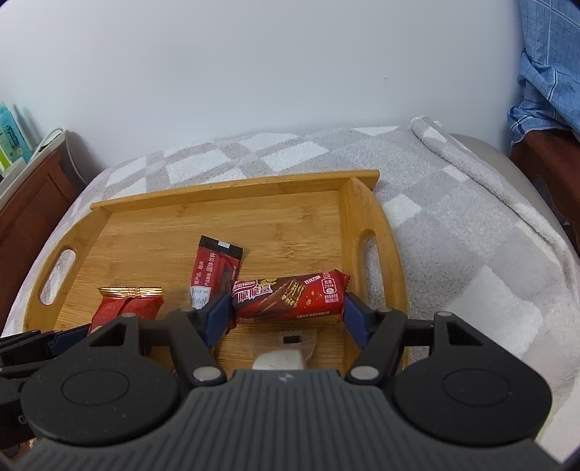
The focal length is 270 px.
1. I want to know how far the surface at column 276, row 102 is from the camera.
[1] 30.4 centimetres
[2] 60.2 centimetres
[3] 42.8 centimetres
[3] 42.8 centimetres
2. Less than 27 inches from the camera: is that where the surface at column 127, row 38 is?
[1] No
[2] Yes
[2] Yes
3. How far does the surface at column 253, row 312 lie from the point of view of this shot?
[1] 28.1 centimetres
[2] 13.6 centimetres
[2] 13.6 centimetres
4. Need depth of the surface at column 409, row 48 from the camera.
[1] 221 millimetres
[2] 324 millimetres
[2] 324 millimetres
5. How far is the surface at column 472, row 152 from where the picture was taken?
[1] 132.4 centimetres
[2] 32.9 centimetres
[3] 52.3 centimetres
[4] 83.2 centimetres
[2] 32.9 centimetres
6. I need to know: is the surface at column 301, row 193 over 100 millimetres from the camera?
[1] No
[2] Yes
[2] Yes
